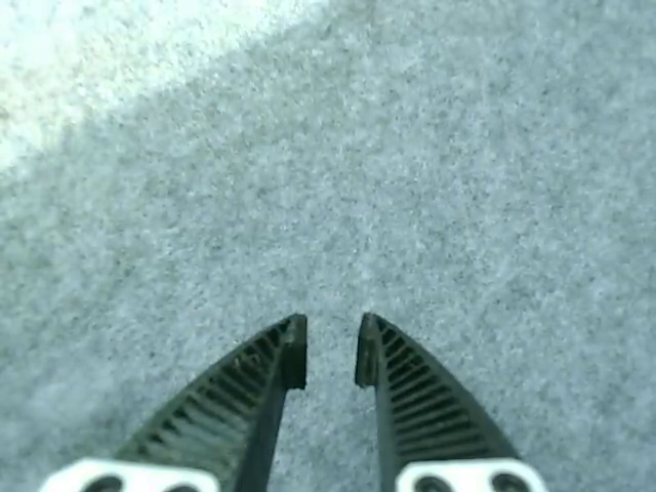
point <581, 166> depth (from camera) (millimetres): 182
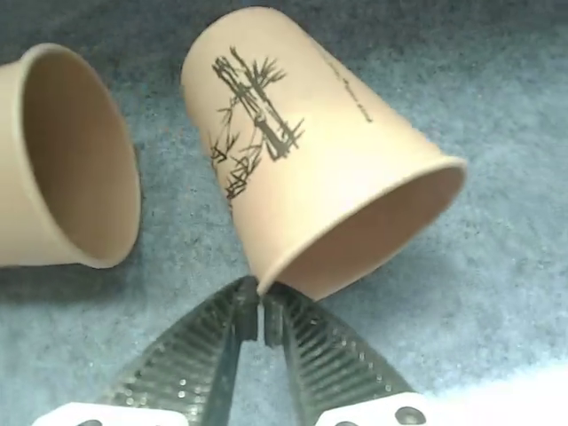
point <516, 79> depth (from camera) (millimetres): 205
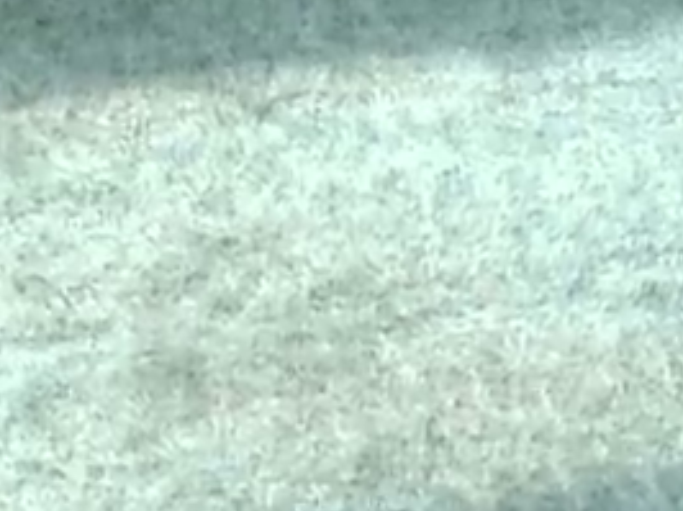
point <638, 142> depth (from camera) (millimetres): 217
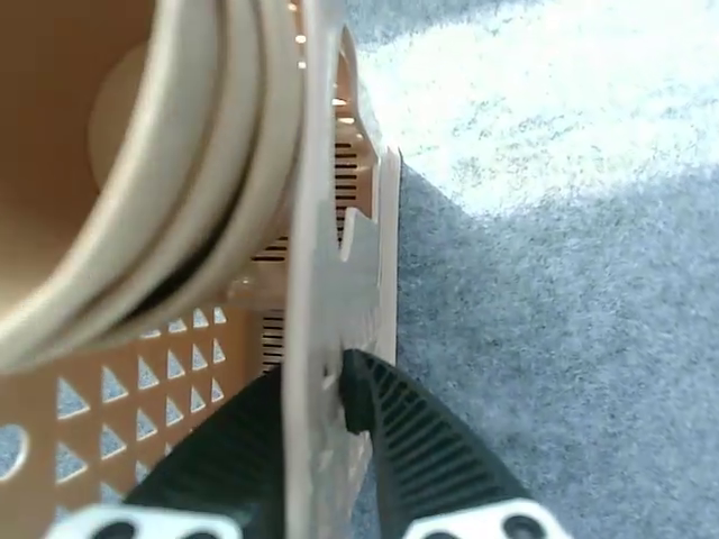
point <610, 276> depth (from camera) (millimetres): 190
